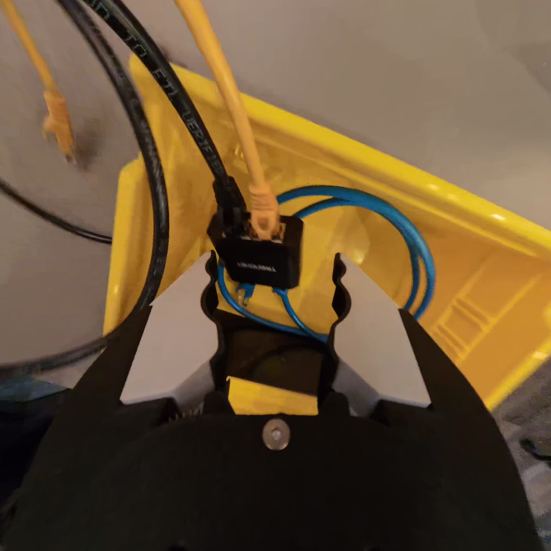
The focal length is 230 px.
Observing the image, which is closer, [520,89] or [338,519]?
[338,519]

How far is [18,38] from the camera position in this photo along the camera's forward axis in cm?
14.1

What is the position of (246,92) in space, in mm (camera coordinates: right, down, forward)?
(-19, -123, 155)

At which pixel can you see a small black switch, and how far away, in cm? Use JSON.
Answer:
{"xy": [262, 256], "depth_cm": 13.1}

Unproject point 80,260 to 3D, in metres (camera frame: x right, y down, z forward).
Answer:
(-0.169, -0.013, 0.200)

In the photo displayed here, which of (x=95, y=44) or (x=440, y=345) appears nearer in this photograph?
(x=95, y=44)

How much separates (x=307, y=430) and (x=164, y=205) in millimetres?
87

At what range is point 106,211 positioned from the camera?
18.5 cm

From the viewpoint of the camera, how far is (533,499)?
5.869 ft

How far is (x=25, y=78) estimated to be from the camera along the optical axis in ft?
0.492

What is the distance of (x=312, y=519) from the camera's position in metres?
0.039

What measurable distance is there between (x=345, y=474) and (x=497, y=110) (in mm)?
240

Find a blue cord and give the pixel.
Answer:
(396, 223)

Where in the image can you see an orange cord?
(235, 113)

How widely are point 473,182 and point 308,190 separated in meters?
0.154

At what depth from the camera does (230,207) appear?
114 millimetres

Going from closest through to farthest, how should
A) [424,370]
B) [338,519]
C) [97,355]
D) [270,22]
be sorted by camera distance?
[338,519]
[424,370]
[270,22]
[97,355]

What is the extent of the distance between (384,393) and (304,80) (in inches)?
7.31

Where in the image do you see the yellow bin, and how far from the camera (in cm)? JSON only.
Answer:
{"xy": [387, 184], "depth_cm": 9.5}

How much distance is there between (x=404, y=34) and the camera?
0.475 ft

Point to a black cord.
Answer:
(179, 107)

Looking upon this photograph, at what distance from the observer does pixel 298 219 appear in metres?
0.126
